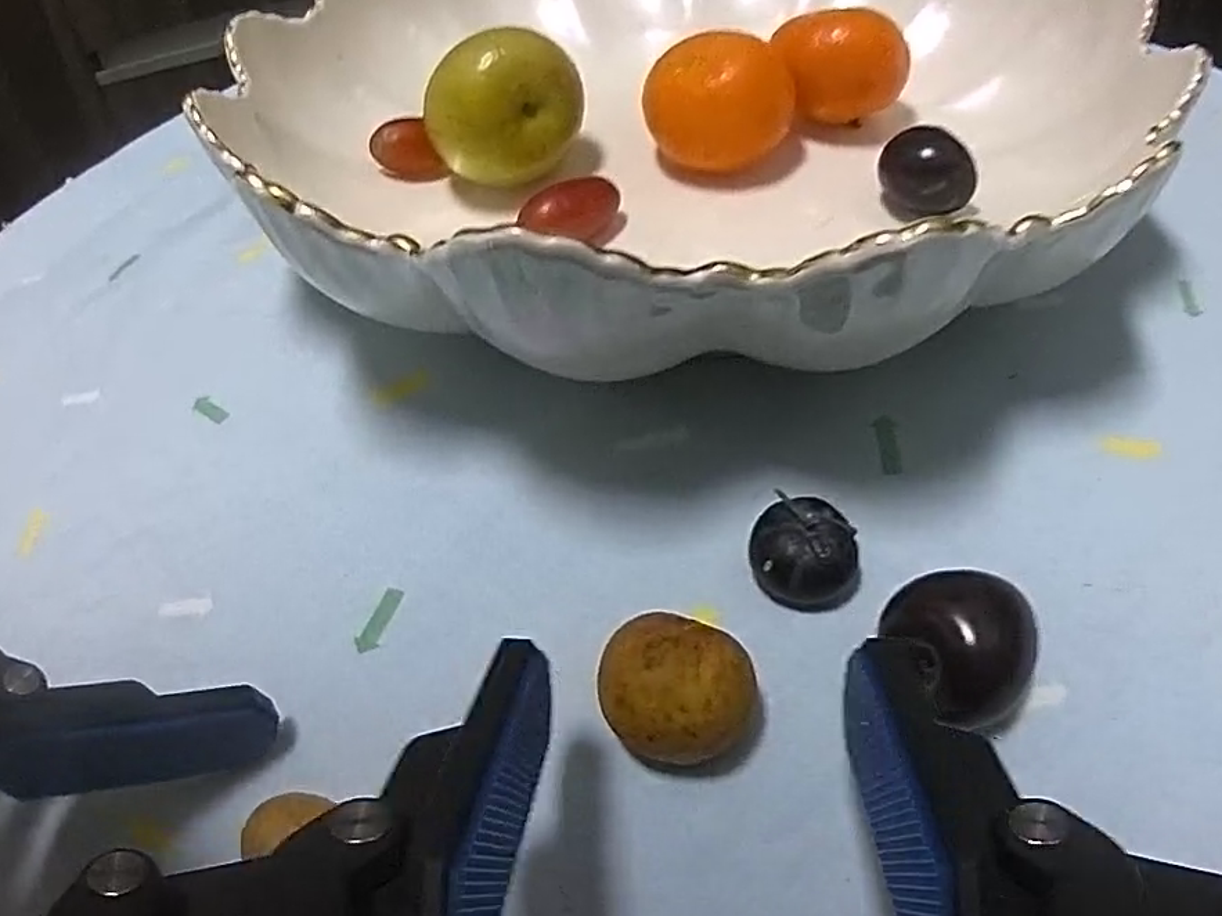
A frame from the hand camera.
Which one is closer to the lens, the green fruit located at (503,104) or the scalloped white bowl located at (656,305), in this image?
Looks like the scalloped white bowl.
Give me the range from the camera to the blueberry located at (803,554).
6.1in.
